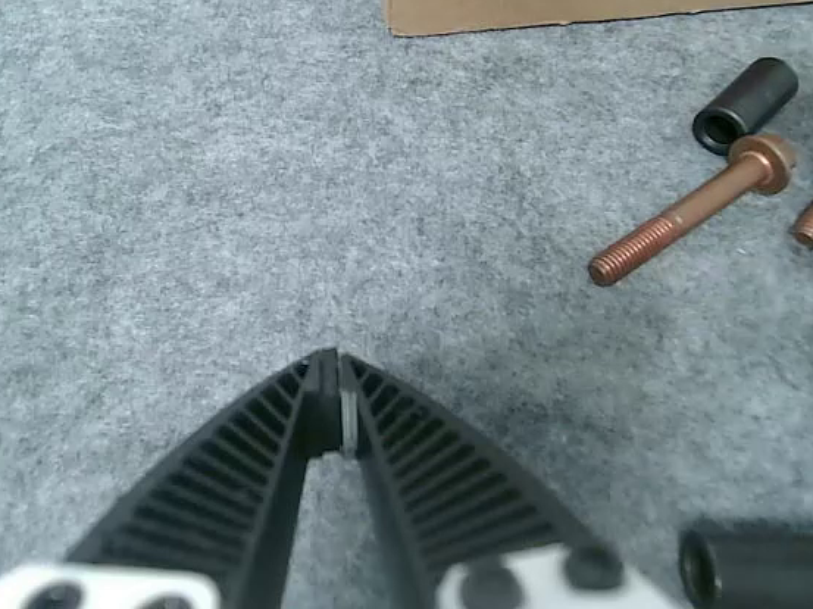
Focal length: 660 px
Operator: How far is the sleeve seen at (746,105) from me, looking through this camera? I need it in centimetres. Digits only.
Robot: 21
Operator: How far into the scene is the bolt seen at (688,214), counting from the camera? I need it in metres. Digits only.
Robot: 0.20
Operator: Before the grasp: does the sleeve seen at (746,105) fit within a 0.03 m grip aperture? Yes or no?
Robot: yes
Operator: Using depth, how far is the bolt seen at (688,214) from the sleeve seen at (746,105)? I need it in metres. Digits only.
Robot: 0.04
